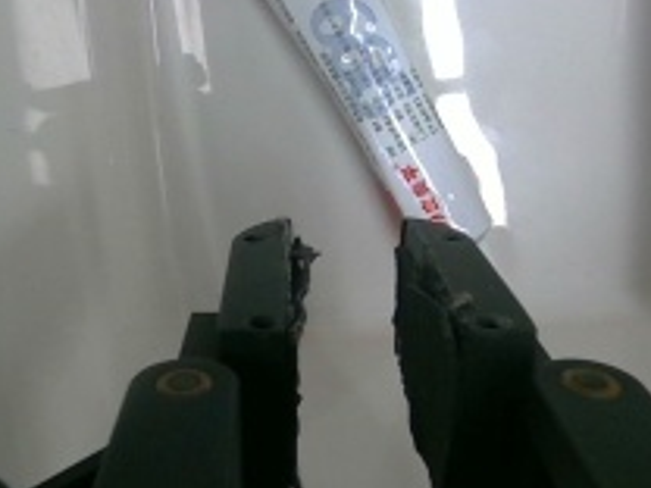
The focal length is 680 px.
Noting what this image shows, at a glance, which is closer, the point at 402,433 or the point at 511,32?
the point at 511,32

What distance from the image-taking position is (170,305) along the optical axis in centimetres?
20.0

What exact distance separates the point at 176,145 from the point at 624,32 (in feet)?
0.417

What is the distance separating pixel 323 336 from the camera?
204 millimetres

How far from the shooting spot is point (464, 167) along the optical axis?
193 millimetres

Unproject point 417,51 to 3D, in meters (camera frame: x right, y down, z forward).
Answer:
(0.025, -0.053, 0.187)

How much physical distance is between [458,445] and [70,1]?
15.8 centimetres

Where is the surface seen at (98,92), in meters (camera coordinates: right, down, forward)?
(-0.063, -0.042, 0.185)

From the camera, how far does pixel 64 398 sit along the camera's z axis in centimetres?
20.6

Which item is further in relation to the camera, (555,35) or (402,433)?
(402,433)

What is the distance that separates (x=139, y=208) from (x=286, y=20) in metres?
0.067

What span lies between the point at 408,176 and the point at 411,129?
0.042 ft

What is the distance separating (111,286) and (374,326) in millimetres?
79

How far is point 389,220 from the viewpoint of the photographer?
0.197 meters

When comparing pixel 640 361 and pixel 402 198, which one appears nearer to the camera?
pixel 402 198

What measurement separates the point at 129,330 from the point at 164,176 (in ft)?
0.157

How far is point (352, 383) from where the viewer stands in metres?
0.208

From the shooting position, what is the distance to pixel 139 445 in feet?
0.205

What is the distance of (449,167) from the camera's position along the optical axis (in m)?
0.188

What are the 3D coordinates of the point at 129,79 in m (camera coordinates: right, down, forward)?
(-0.054, -0.045, 0.185)

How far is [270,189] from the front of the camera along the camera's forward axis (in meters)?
0.194
